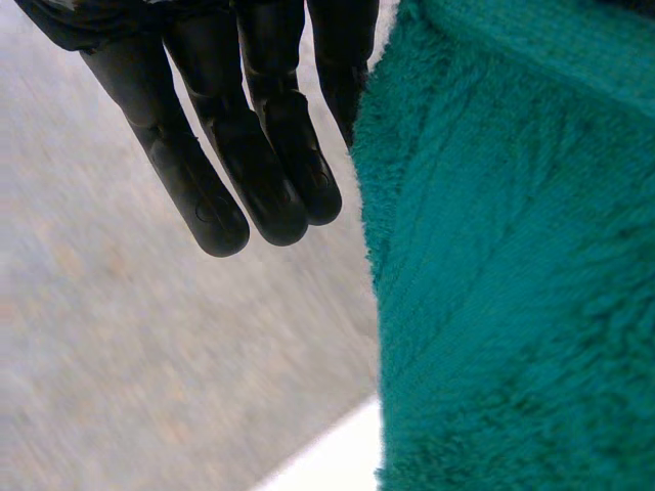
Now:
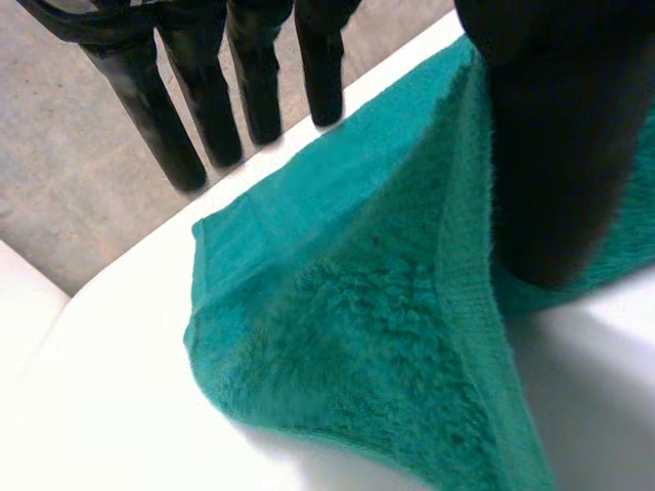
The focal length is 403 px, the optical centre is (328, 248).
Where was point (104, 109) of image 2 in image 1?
[142, 436]
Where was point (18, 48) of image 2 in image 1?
[81, 388]
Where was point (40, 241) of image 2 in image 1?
out of view
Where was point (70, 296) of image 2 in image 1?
out of view
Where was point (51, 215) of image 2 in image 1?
out of view
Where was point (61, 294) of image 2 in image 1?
out of view
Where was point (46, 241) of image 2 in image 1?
out of view
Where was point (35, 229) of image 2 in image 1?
out of view
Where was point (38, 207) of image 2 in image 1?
out of view
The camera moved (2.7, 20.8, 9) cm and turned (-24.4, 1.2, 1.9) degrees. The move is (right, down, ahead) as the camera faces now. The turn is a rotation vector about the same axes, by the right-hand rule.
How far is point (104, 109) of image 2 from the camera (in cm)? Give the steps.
Same point in image 1: (142, 436)
Lens distortion: small
Without the rotation = (142, 436) rotated by (24.4, -1.2, -1.9) degrees = (153, 259)
Disparity in y = 259 − 109 = 150 px
Pixels from centre = 259 − 248 = 11 px
Depth = (focal length × move down − pixels from centre × move ahead) / disparity = (403 × 20.8 − 11 × 9) / 150 = (8382.4 − 99) / 150 = 8283.4 / 150 = 55.2 cm
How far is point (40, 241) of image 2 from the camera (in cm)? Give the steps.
Same point in image 1: out of view, so can't triangulate
Depth by eye ≈ 56.8 cm
